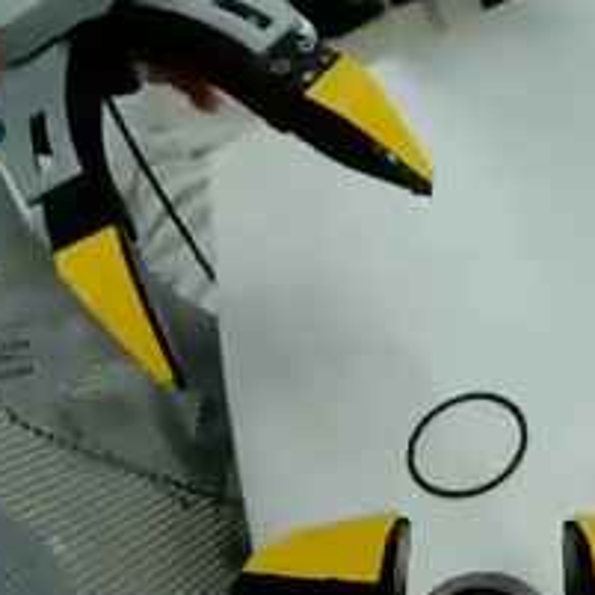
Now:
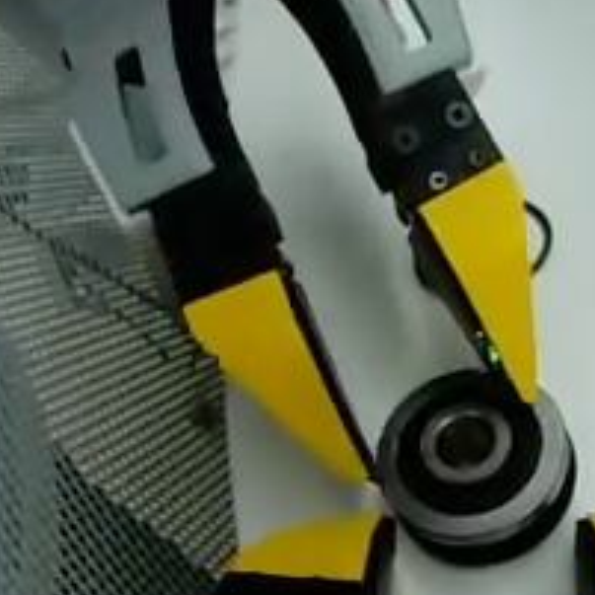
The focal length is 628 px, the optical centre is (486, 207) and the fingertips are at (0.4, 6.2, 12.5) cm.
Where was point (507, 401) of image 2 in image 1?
out of view
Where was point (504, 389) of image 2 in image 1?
[499, 592]
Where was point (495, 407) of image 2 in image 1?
out of view
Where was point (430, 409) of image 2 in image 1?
out of view
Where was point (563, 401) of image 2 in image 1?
[550, 582]
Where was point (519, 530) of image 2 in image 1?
out of view
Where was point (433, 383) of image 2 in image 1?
[442, 587]
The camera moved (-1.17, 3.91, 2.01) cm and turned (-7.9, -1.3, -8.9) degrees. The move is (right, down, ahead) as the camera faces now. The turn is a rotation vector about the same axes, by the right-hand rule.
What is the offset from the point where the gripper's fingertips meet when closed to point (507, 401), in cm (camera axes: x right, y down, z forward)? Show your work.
Match in image 1: out of view, so can't triangulate
Depth ≈ 13.1 cm
Right of the camera ≈ 0.5 cm
Down from the camera ≈ 4.2 cm
From the fingertips = (right, down, depth) − fingertips = (0.5, 4.2, 13.1) − (0.4, 6.2, 12.5) = (0.1, -2.0, 0.6) cm
Would the fingertips close on that exact spot? no
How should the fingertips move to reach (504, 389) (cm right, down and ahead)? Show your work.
Match in image 1: (499, 592)
Lens distortion: too large to triangulate
Depth ≈ 13.2 cm
Right of the camera = (x − centre x) × depth ÷ focal length = (504 − 486) × 13.2 ÷ 628 = 0.4 cm
Down from the camera = (y − centre y) × depth ÷ focal length = (389 − 207) × 13.2 ÷ 628 = 3.8 cm
From the fingertips = (right, down, depth) − fingertips = (0.4, 3.8, 13.2) − (0.4, 6.2, 12.5) = (0.0, -2.4, 0.7) cm
Would the fingertips close on that exact spot? no
